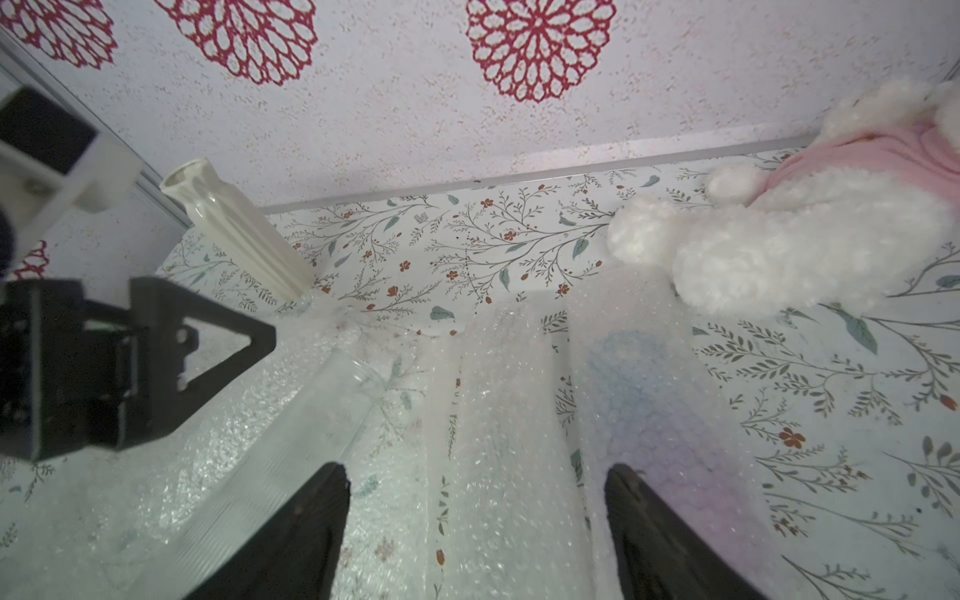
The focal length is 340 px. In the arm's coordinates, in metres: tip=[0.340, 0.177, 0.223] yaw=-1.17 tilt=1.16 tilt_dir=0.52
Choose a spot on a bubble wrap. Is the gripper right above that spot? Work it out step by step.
Bubble wrap: at (655, 423)
Where the gripper would land: (539, 538)
Error right in the image: about 0.077 m
Error up in the image: about 0.051 m
Image right, in the arm's axes = (cos(yaw), sin(yaw)) = (cos(-1.17), sin(-1.17)) = (0.390, -0.921)
Image up, in the arm's axes = (-sin(yaw), cos(yaw)) = (0.921, 0.390)
Move = error right * image right + error up * image up = 0.077 * (0.390, -0.921) + 0.051 * (0.921, 0.390) = (0.077, -0.051) m
Goal = tip + move = (0.340, 0.177) + (0.077, -0.051) = (0.417, 0.126) m
Length of the move = sqrt(0.077^2 + (-0.051)^2) = 0.092 m
Lined up (within 0.02 m)? 0.092 >= 0.02, so no
